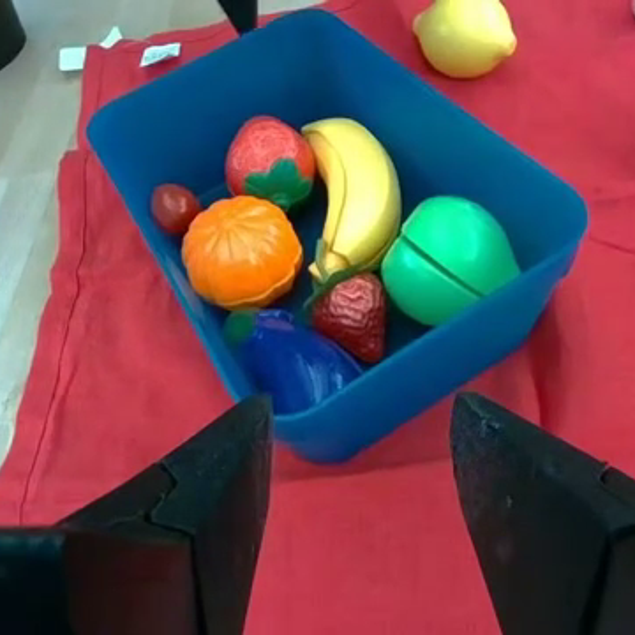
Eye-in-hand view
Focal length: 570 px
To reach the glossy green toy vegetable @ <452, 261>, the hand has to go right.
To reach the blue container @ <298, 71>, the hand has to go left.
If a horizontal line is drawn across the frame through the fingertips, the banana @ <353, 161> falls above it.
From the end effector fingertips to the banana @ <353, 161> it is 174 millimetres.
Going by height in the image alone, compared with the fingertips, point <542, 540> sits lower.
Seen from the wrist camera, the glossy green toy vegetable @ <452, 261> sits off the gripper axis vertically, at 7 millimetres up.
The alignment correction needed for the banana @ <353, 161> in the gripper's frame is 7 millimetres right and 36 millimetres up.
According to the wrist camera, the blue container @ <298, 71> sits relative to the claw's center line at 77 millimetres up.
